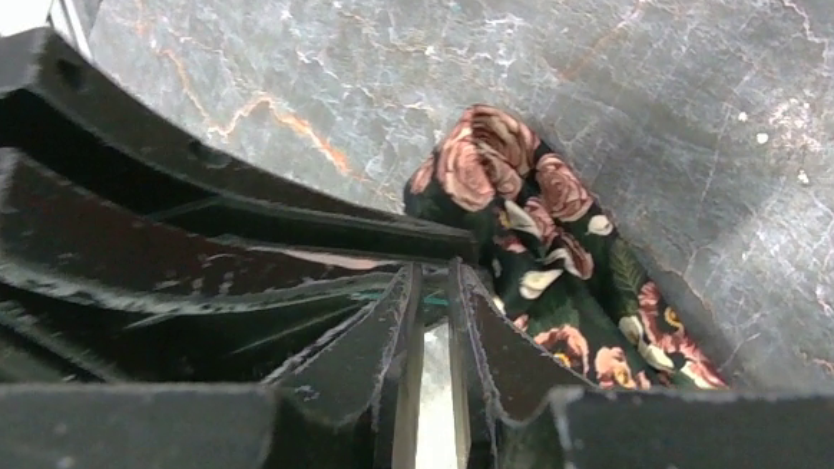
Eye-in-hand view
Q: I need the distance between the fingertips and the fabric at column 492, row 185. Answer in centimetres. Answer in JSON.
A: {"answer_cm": 3.8}
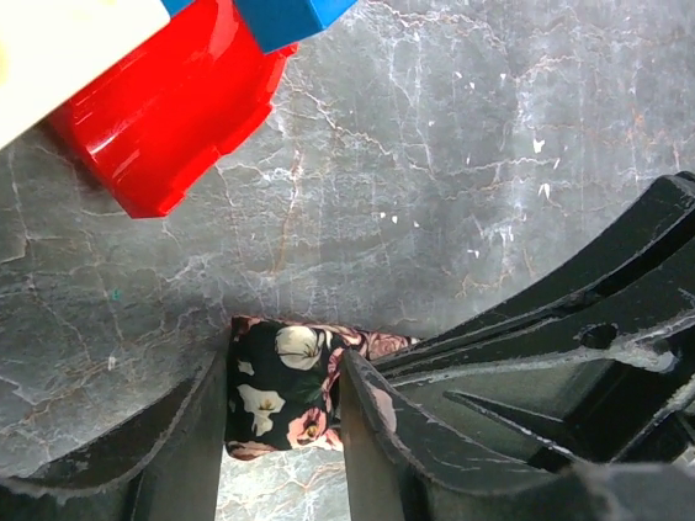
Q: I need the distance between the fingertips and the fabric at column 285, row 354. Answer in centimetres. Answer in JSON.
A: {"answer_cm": 0.4}
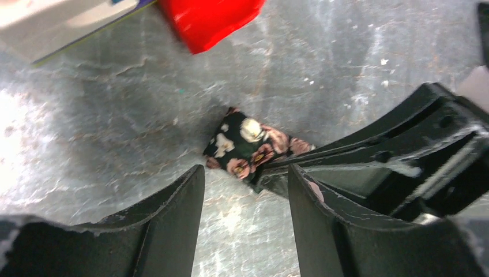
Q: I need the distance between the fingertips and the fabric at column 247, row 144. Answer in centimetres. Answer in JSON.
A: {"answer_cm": 1.6}
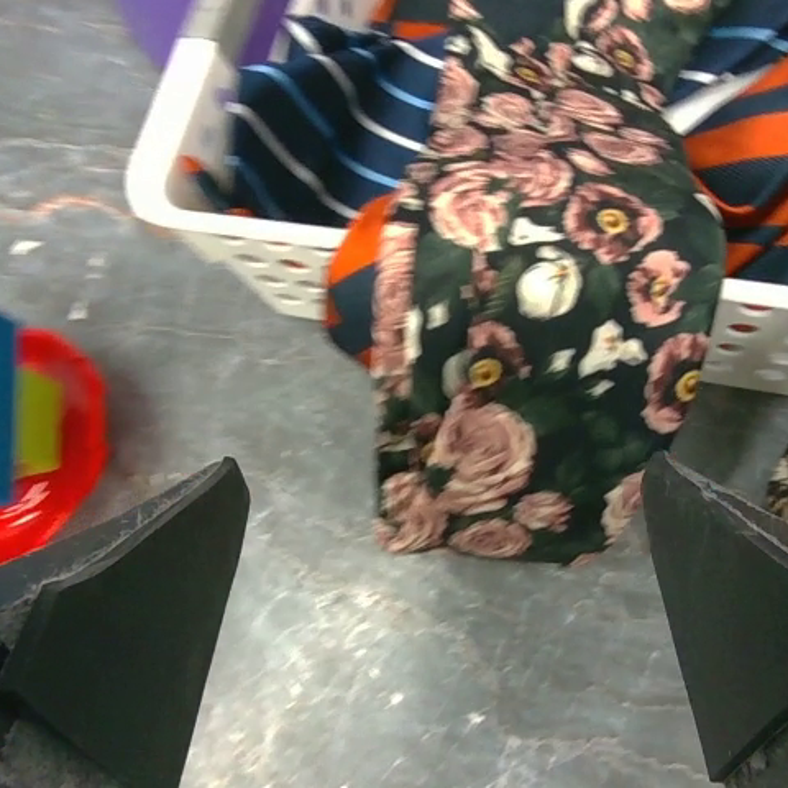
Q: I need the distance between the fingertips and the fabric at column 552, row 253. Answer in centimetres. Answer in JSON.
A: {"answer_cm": 5.7}
